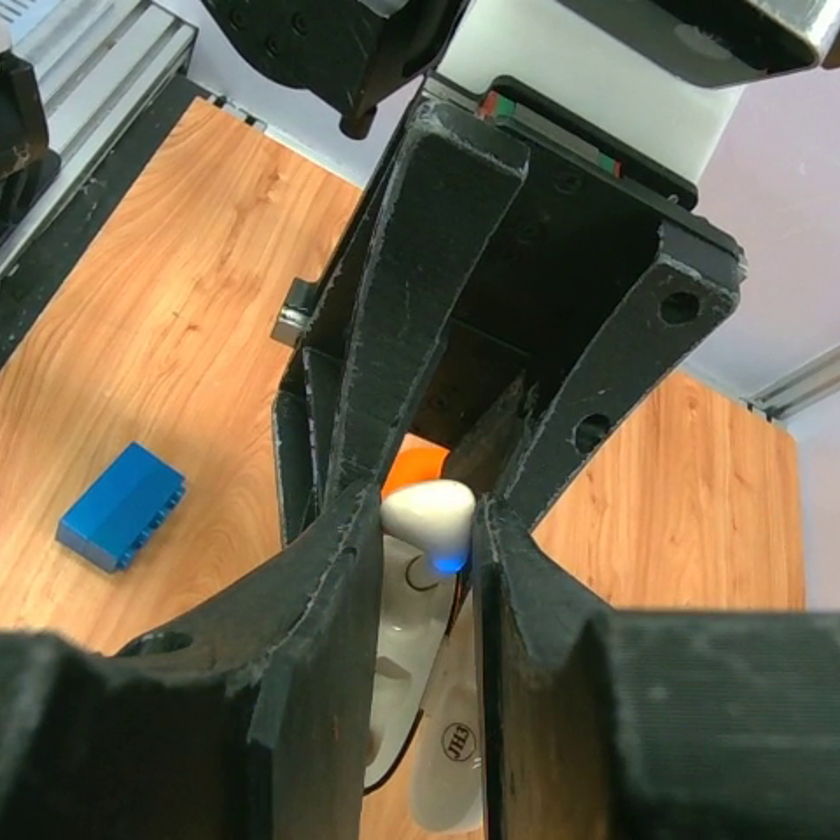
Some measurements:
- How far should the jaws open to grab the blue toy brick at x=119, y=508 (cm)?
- 4.5 centimeters
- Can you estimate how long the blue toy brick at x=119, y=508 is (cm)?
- 7.0 centimeters
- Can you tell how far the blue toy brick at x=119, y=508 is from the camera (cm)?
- 43.3 centimeters
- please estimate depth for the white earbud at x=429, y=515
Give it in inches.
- 5.3 inches
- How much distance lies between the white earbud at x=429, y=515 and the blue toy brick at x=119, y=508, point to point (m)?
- 0.357 meters
